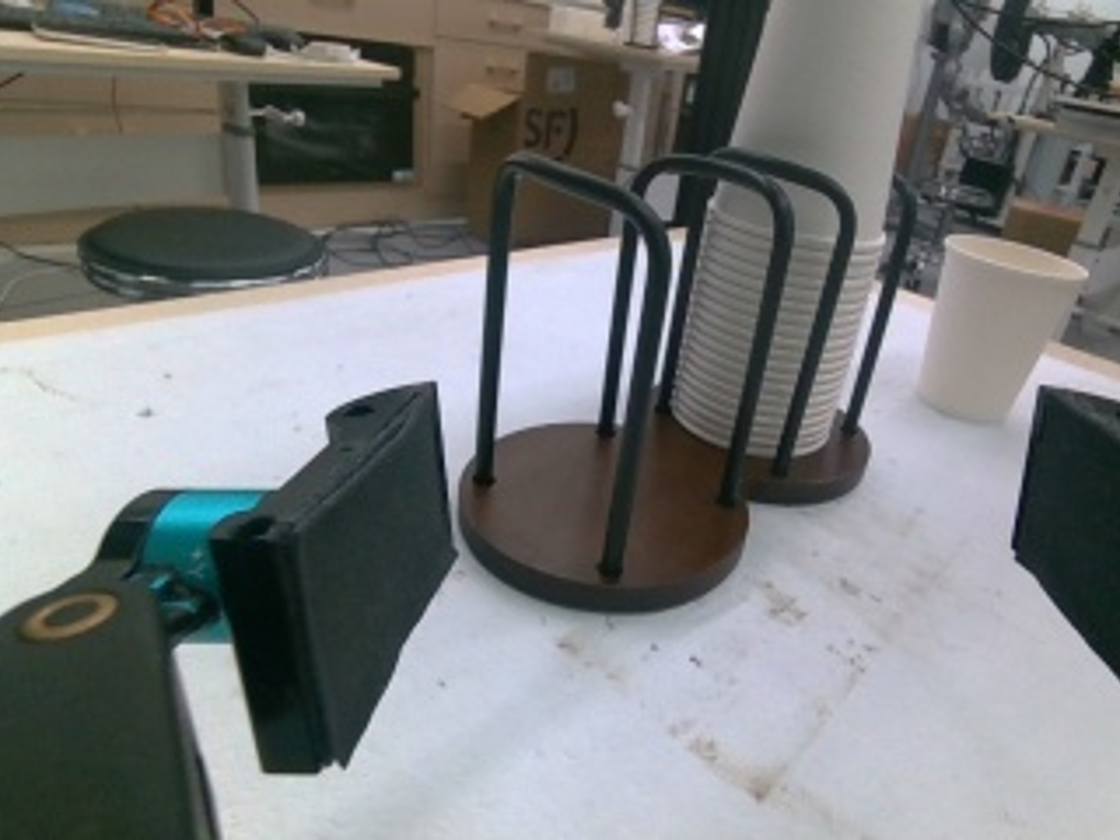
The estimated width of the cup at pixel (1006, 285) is 61 mm.
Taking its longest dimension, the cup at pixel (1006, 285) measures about 113 mm.
